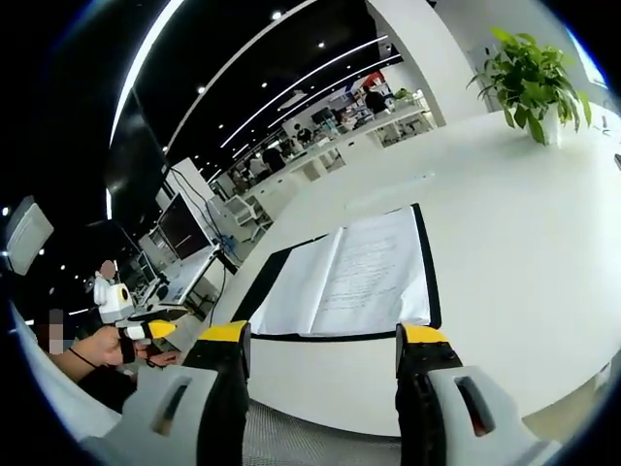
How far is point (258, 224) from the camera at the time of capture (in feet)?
11.37

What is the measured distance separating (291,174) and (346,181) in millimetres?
2074

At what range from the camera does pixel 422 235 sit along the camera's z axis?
0.35 meters

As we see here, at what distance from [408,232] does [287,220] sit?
2.037 feet

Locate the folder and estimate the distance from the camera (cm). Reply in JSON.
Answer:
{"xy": [352, 278], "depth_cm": 35.6}

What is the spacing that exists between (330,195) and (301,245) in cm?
32.0

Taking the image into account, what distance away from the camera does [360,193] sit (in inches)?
26.99

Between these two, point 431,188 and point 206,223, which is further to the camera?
point 206,223

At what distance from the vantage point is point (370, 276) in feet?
1.10

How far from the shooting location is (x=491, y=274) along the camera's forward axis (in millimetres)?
203

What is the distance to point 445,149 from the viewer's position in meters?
0.59

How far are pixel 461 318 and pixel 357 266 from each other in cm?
21.2

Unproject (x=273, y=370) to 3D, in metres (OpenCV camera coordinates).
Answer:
(-0.077, 0.222, 0.285)

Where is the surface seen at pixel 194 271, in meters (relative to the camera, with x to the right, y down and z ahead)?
(-0.421, 0.115, 0.597)

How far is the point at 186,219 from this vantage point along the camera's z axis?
0.62m

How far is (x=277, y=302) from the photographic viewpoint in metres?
0.43

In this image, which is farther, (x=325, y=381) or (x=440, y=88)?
(x=440, y=88)

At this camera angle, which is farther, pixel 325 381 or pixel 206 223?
pixel 206 223
